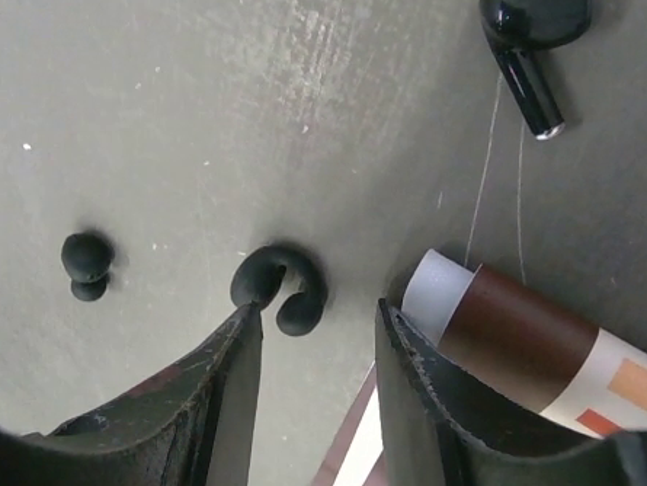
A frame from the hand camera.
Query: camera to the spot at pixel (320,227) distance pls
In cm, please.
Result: 15.1 cm
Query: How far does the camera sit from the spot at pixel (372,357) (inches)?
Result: 6.4 in
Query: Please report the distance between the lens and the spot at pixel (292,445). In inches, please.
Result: 8.0 in
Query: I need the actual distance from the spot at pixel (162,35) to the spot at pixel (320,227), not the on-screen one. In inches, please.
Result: 2.6 in
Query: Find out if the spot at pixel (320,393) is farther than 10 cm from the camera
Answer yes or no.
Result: yes
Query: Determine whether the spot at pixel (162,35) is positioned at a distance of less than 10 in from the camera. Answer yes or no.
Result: yes
